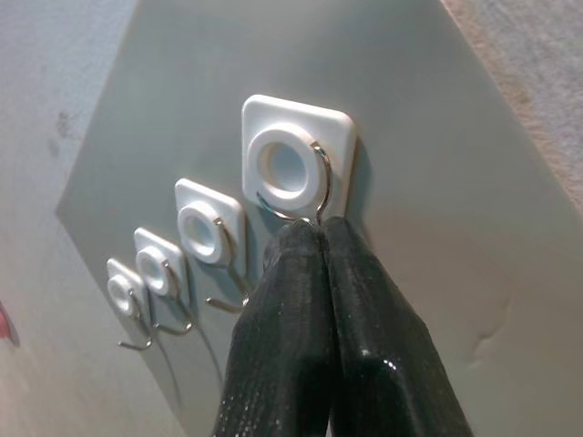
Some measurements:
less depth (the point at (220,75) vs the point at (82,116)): the point at (220,75)
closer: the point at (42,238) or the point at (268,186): the point at (268,186)
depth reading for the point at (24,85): 271 mm
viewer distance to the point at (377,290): 66 mm
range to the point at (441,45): 89 mm
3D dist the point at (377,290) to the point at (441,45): 63 mm
